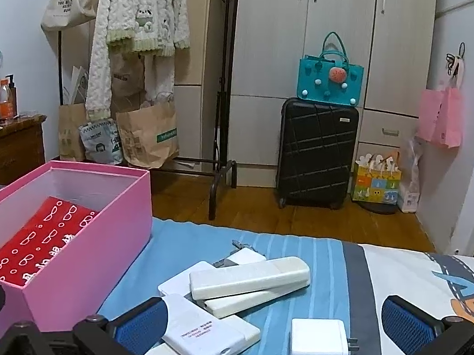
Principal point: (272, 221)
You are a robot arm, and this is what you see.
From the gripper camera's point of view, where exactly is the white remote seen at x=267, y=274? Please answer with x, y, z in cm using the axes x forward, y left, z up.
37.9, 0.5, -5.5
